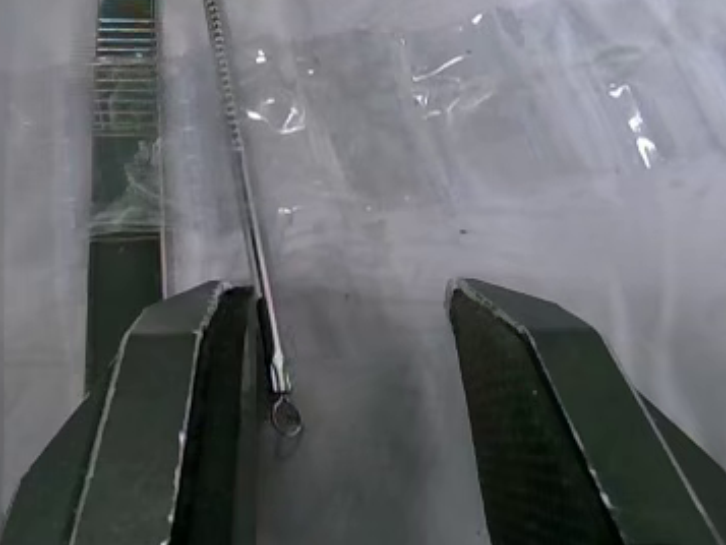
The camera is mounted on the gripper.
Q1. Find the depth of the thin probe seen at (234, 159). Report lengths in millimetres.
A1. It's 118 millimetres away.

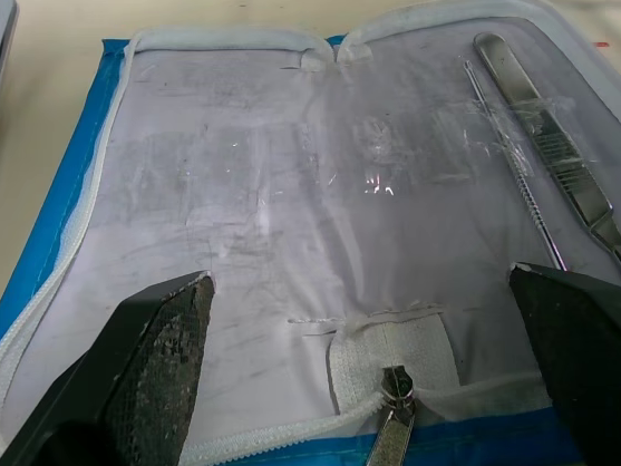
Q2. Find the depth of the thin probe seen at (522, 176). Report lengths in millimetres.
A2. It's 118 millimetres away.

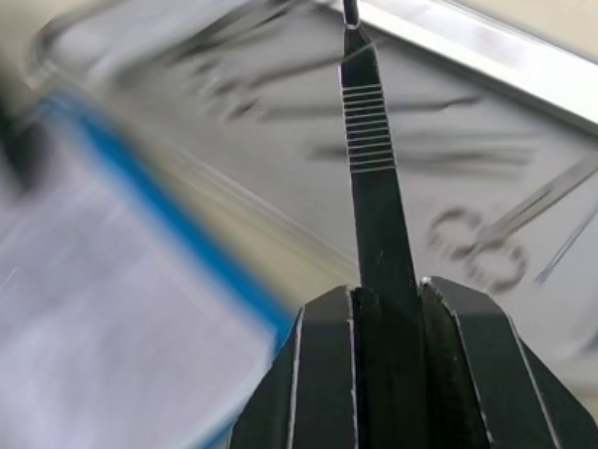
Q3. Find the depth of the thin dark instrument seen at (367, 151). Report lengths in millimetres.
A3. It's 116 millimetres away.

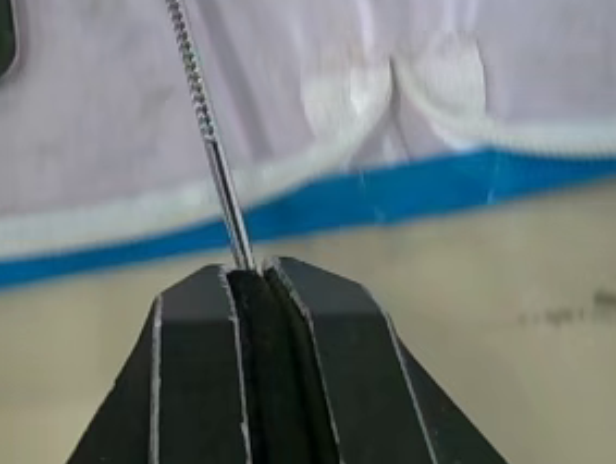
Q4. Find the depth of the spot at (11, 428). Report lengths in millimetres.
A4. It's 114 millimetres away.

